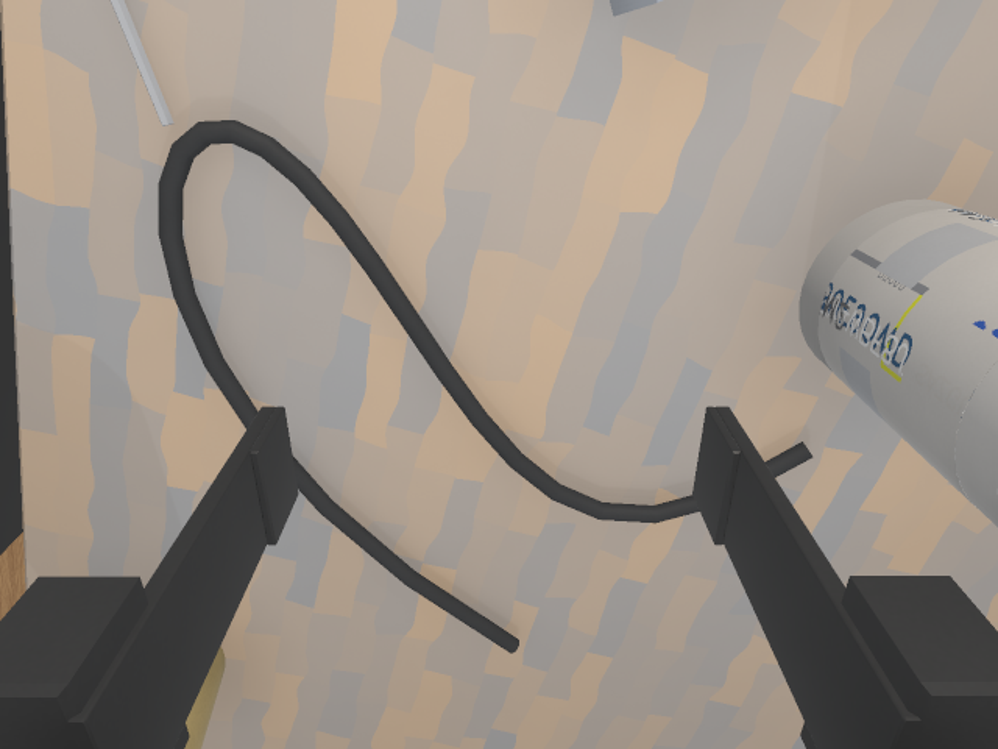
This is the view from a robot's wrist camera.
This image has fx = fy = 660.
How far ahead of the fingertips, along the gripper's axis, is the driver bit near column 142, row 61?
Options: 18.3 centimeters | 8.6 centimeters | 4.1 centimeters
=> 8.6 centimeters
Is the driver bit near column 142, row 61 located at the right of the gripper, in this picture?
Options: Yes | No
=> No
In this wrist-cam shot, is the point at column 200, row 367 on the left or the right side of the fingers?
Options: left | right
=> left
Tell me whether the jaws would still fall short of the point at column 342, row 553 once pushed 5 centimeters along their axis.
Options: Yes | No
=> Yes
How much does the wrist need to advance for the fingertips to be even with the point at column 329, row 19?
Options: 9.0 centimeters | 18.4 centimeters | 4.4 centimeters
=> 9.0 centimeters
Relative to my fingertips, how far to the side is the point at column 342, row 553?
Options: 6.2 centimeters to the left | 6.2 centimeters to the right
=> 6.2 centimeters to the left
